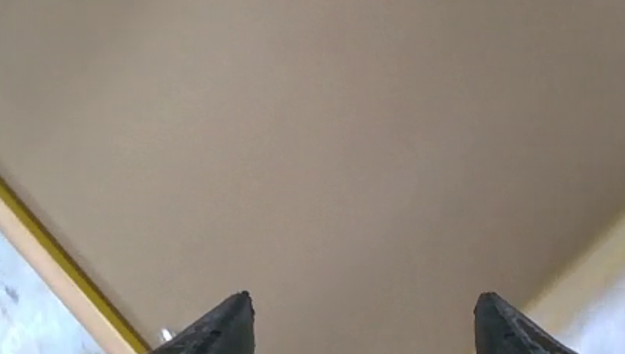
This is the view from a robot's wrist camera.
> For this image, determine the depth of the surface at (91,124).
35.5 cm
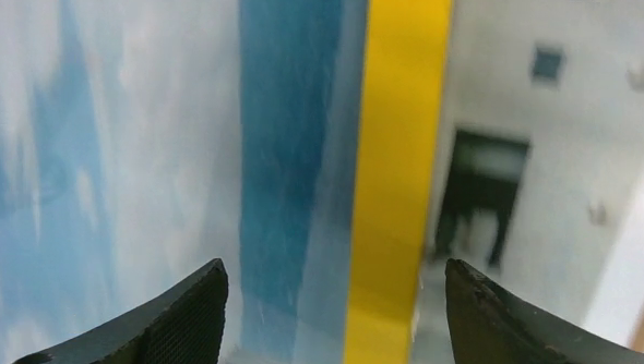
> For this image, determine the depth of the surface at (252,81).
15.9 cm
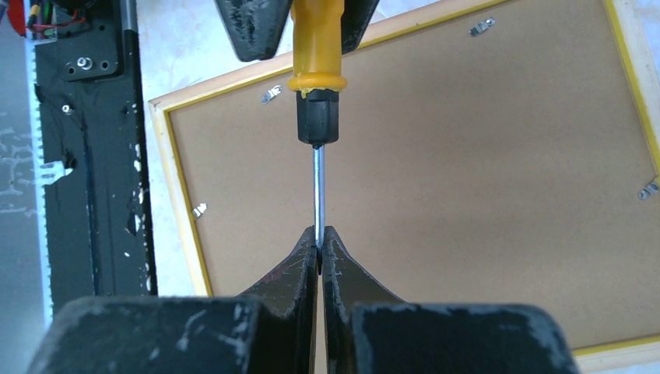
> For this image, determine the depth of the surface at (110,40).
35.2 cm
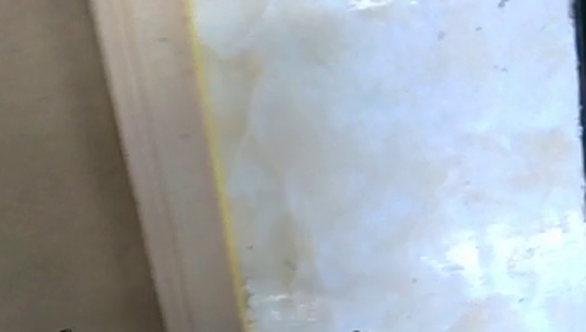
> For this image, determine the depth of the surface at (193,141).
15.0 cm
